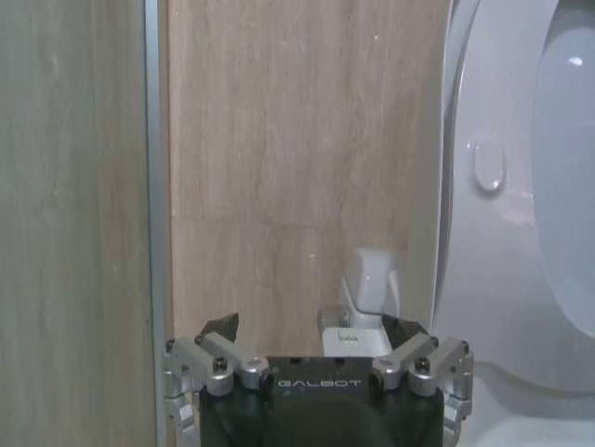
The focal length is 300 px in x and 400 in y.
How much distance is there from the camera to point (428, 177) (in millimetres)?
305

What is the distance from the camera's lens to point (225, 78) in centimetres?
59.6

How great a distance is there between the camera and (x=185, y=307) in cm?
65.0

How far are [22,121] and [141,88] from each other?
0.232 metres

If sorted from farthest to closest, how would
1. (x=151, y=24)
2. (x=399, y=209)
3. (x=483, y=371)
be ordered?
(x=399, y=209), (x=151, y=24), (x=483, y=371)

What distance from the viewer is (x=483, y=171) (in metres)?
0.297

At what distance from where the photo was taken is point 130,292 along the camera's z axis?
601 mm

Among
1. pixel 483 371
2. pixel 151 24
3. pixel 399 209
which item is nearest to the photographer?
pixel 483 371

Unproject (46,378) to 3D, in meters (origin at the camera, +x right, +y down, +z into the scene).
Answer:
(-0.512, 0.228, 0.618)

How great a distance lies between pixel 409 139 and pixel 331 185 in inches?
7.07

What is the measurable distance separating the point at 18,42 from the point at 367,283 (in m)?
0.724

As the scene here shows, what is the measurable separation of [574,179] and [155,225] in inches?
26.00

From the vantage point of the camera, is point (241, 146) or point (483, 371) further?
point (241, 146)

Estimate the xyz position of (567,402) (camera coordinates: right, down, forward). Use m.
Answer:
(0.329, 0.160, 0.369)

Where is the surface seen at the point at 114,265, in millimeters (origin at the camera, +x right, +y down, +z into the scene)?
(-370, 56, 609)

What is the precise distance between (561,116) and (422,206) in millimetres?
215

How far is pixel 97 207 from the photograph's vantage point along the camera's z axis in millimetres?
602

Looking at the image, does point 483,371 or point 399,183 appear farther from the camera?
point 399,183

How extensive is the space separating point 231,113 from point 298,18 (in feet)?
0.627

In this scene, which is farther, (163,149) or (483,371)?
(163,149)

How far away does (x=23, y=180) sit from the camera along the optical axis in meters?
0.595

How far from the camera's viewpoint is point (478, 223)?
0.972 ft

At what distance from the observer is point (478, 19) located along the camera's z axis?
0.323 metres
